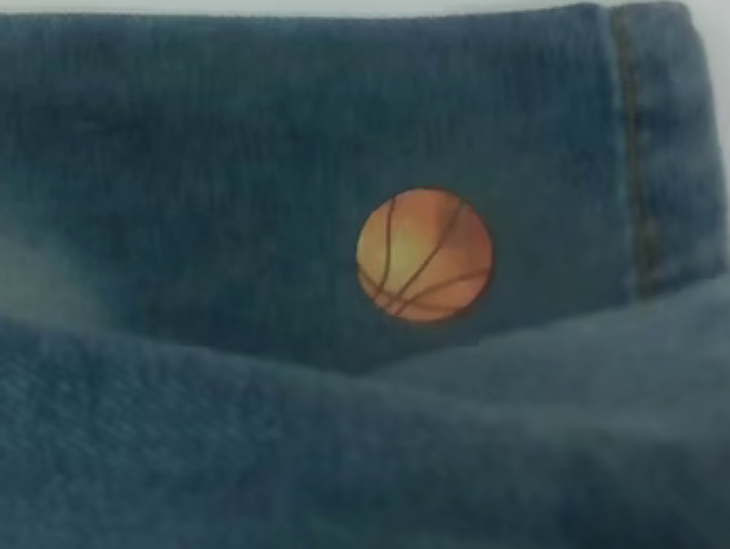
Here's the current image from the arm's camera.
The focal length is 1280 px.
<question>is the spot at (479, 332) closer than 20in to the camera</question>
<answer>Yes.</answer>
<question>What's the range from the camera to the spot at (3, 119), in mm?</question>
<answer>300mm.</answer>
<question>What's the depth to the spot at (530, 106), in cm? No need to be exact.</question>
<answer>29cm.</answer>
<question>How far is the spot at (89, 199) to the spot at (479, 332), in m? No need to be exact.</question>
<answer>0.09m.</answer>
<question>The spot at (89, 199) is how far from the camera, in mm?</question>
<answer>293mm.</answer>
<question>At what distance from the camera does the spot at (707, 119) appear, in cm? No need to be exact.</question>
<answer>28cm.</answer>
